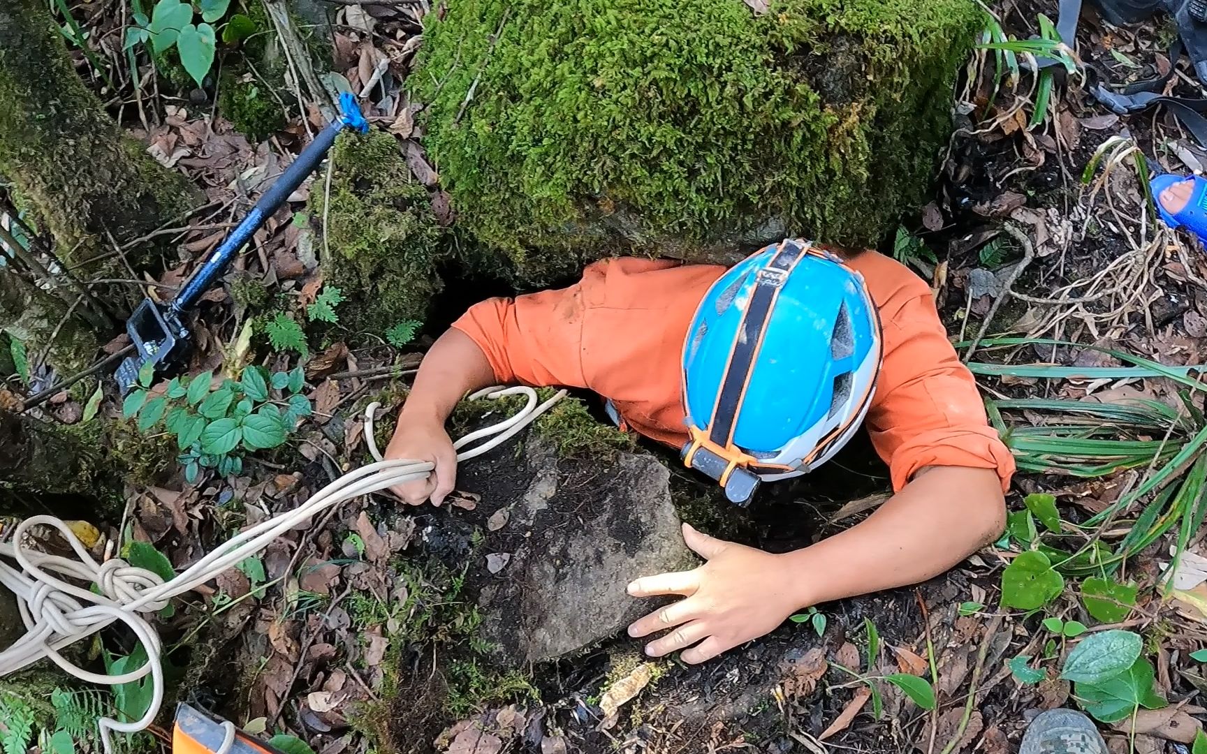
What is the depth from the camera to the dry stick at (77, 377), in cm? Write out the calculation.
Opposite edges: (22, 407), (133, 347)
Actual size parallel to the image plane ≈ 36.1 cm
Size in the image = sqrt((133 - 22)^2 + (407 - 347)^2) = 126 px
Focal length ≈ 810 px
Depth = focal length * actual size / size in the image = 810 * 36.1 / 126 = 232.1 cm
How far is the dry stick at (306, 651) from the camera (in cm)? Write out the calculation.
Opposite edges: (346, 585), (273, 714)
Actual size parallel to the image plane ≈ 38.3 cm
Size in the image = sqrt((346 - 273)^2 + (714 - 585)^2) = 148 px
Depth = focal length * actual size / size in the image = 810 * 38.3 / 148 = 209.6 cm
